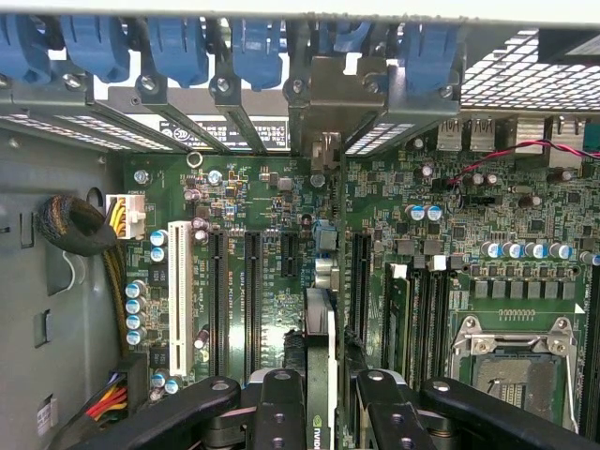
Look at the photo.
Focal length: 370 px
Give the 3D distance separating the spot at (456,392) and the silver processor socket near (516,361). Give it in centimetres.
About 15.1 centimetres apart.
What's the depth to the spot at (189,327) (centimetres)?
Depth: 20.9 centimetres.
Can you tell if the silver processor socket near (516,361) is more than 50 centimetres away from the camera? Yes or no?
No.
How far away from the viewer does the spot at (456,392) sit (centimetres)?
I'd say 10.0 centimetres.
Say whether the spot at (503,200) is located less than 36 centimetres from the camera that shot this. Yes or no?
Yes.
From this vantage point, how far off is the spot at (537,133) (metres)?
About 0.183 metres from the camera.
